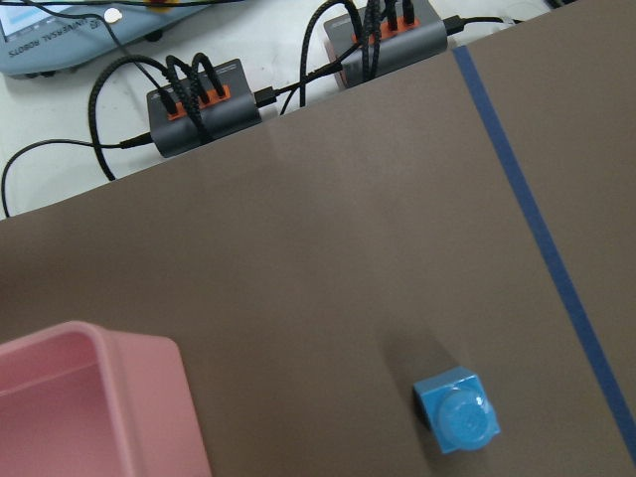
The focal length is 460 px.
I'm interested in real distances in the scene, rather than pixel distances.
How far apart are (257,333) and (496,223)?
16.6cm

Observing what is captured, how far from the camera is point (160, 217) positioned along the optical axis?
1.013 feet

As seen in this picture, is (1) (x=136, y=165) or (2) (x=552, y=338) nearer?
(2) (x=552, y=338)

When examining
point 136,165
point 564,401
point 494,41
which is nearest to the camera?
point 564,401

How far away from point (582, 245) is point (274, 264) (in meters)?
0.192

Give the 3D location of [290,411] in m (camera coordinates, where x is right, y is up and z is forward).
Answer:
(-0.017, -0.106, 0.279)

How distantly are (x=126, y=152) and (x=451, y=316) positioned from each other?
1.071 ft

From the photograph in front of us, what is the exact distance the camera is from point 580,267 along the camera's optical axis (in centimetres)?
28.0

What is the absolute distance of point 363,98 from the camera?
31.2cm

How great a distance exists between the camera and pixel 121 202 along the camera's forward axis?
313 millimetres

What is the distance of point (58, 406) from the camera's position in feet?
0.953

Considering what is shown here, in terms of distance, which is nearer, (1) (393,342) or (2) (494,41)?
(1) (393,342)

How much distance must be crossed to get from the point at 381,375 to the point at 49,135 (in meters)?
0.389

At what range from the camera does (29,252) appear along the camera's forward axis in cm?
31.1

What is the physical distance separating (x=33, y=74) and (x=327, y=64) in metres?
0.292

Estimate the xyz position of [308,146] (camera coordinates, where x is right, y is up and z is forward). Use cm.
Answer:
(-0.7, 6.1, 30.9)

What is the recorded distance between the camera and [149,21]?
423mm

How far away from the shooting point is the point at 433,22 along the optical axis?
39.6 cm

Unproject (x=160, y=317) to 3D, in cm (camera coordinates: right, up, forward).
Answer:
(-10.2, -5.2, 29.6)

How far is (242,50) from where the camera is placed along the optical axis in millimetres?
445

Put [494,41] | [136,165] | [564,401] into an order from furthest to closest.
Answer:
[136,165] > [494,41] > [564,401]

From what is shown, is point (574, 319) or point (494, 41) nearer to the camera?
point (574, 319)

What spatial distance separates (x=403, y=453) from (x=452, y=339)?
0.073m
